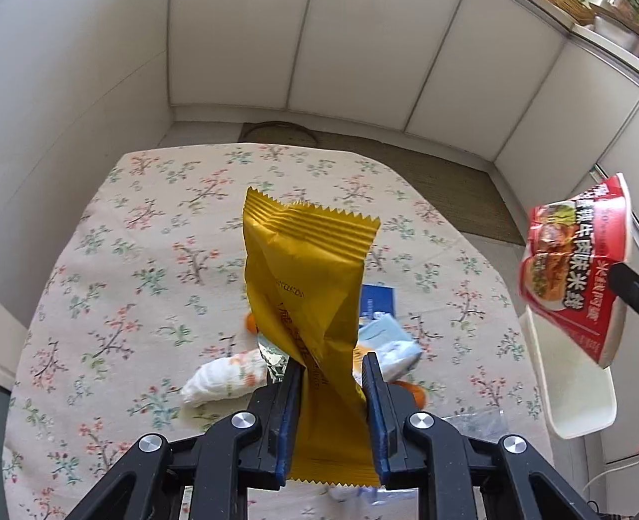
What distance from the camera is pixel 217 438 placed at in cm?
6.7

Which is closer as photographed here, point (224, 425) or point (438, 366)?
point (224, 425)

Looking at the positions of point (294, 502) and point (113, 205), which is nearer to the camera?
point (294, 502)

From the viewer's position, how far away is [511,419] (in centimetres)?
26.6

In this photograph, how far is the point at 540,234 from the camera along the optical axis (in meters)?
0.177

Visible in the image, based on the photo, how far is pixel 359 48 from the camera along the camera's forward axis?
2.428 ft

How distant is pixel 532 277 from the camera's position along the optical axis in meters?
0.179

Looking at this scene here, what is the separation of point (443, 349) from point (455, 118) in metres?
0.911

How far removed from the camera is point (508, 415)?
270 mm

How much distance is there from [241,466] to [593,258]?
210 millimetres

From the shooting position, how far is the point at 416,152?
1.070 meters

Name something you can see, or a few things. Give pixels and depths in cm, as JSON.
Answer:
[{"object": "cloth", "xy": [136, 261], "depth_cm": 29.6}]

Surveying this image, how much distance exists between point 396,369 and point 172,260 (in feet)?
0.814

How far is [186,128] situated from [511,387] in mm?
1114

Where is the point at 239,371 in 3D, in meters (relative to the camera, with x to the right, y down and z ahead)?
(-0.066, 0.089, 0.233)

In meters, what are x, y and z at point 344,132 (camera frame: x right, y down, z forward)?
(0.082, -0.448, 1.013)

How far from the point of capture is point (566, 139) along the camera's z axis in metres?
0.664

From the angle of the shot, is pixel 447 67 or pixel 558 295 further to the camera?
pixel 447 67
